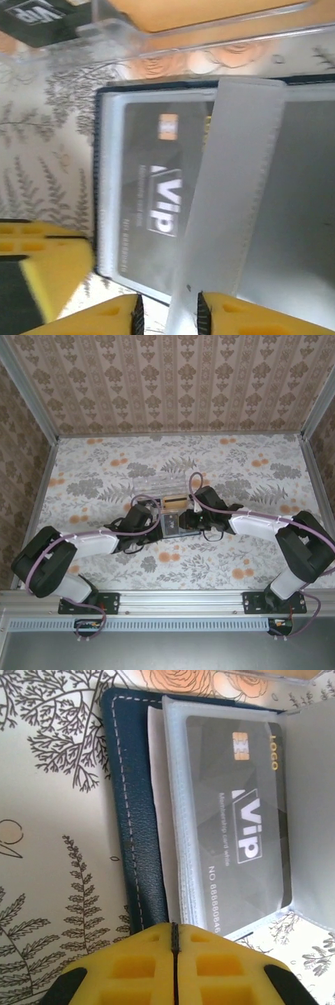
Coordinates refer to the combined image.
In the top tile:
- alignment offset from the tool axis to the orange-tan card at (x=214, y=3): 1.6 cm right / 8.2 cm up
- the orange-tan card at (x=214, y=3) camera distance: 11.4 cm
